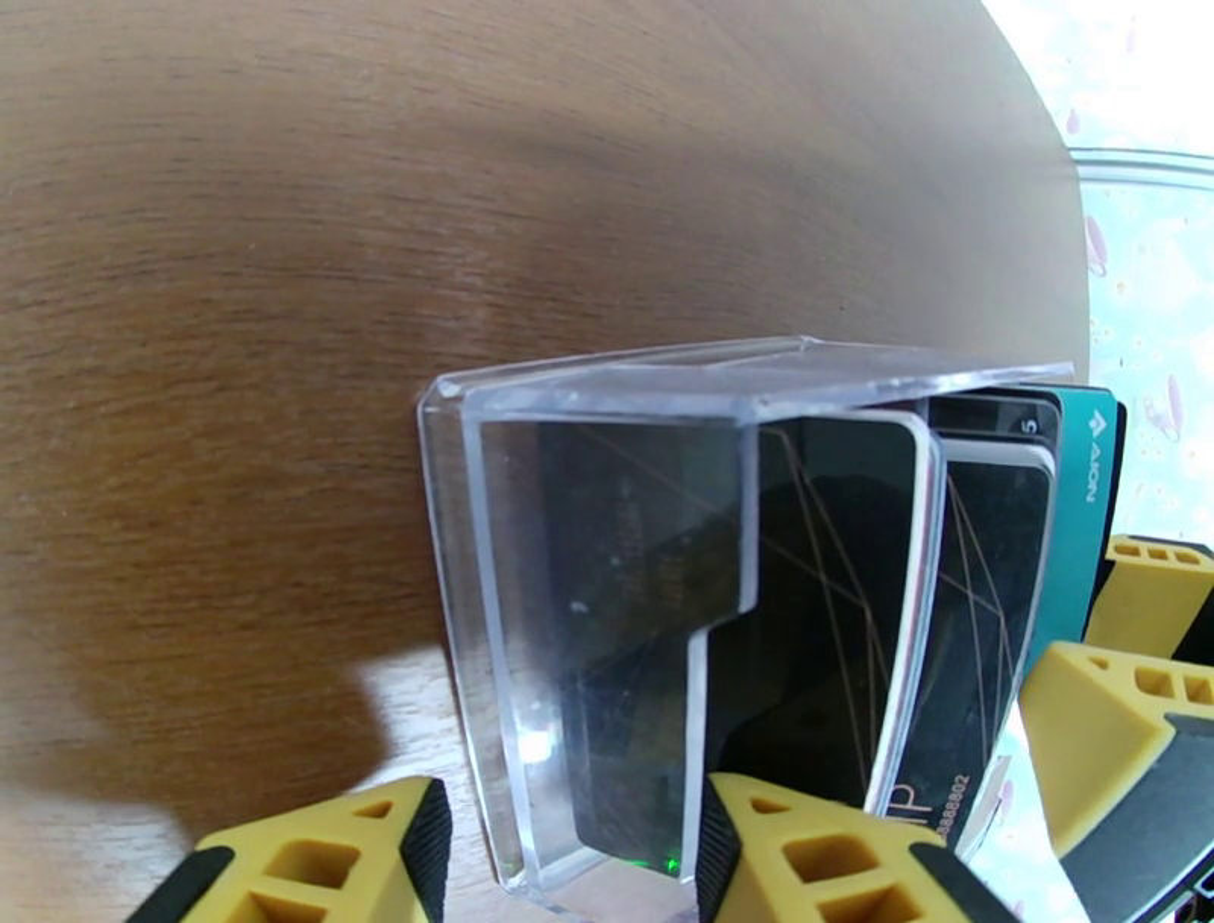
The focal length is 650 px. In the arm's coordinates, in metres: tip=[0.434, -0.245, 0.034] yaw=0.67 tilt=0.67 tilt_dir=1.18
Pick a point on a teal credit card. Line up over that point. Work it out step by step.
Teal credit card: pixel (1093, 418)
Where the gripper would land: (532, 739)
Error right in the image ≈ 0.086 m
Error up in the image ≈ 0.060 m
Image right, in the arm's axes = (cos(yaw), sin(yaw)) = (cos(0.67), sin(0.67)) = (0.784, 0.621)
Image up, in the arm's axes = (-sin(yaw), cos(yaw)) = (-0.621, 0.784)
Move = error right · image right + error up · image up = 0.086 · (0.784, 0.621) + 0.060 · (-0.621, 0.784) = (0.030, 0.100) m
New position = tip + move = (0.434, -0.245) + (0.030, 0.100) = (0.464, -0.145) m
Distance to move = √(0.030² + 0.100²) = 0.104 m
Lined up before the move (within 0.02 m)? 0.104 ≥ 0.02, so no
